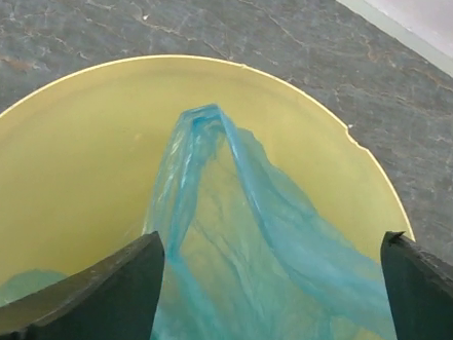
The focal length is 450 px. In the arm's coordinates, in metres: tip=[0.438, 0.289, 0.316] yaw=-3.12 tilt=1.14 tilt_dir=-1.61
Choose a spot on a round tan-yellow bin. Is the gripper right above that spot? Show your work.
Round tan-yellow bin: at (34, 203)
Going straight down, the gripper lands at: (234, 282)
Gap right in the picture ~ -0.113 m
Gap up in the picture ~ 0.029 m
Picture right, in the arm's axes = (cos(yaw), sin(yaw)) = (cos(-3.12), sin(-3.12)) = (-1.000, -0.022)
Picture up, in the arm's axes = (-sin(yaw), cos(yaw)) = (0.022, -1.000)
Move = gap right * picture right + gap up * picture up = -0.113 * (-1.000, -0.022) + 0.029 * (0.022, -1.000) = (0.114, -0.027) m
Target = tip + move = (0.438, 0.289) + (0.114, -0.027) = (0.552, 0.262) m
Length of the move = sqrt(0.114**2 + (-0.027)**2) = 0.117 m
Lined up (within 0.02 m)? 0.117 >= 0.02, so no
